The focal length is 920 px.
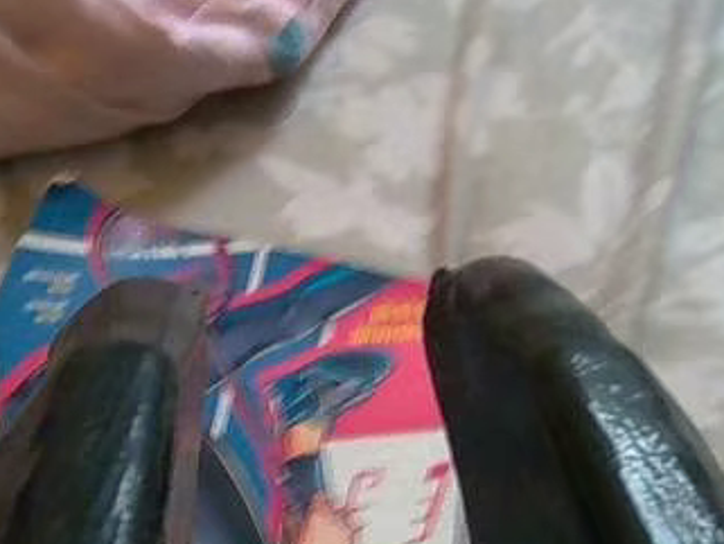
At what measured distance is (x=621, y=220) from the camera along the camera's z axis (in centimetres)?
33.6

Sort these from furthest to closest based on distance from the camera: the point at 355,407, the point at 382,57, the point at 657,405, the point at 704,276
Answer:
1. the point at 382,57
2. the point at 704,276
3. the point at 355,407
4. the point at 657,405

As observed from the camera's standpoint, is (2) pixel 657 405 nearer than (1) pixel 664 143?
Yes

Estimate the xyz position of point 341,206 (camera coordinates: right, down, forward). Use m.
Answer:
(-0.008, -0.023, 0.324)

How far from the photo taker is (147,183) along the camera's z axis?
31.7cm

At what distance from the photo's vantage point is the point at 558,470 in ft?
0.215

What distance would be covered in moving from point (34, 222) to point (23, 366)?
48 mm

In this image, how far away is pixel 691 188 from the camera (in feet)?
1.154

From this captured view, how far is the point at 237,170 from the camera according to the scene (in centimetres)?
32.8

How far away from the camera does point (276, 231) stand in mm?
312

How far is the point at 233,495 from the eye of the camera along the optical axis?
0.784 ft

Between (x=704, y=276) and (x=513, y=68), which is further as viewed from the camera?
(x=513, y=68)

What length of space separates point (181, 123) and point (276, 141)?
3.6 cm

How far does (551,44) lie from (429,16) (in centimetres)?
5.4

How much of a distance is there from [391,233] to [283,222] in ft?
0.124

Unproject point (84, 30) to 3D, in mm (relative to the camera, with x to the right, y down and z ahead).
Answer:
(-91, -78, 291)

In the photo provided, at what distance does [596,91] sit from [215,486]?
23.6 cm

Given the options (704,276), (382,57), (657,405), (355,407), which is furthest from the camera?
(382,57)

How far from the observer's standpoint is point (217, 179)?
1.061 ft

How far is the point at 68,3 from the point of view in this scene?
0.289 meters

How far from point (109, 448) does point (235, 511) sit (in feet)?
0.601

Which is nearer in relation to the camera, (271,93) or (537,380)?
(537,380)

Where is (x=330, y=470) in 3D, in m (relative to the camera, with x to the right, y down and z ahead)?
(-0.009, 0.055, 0.250)
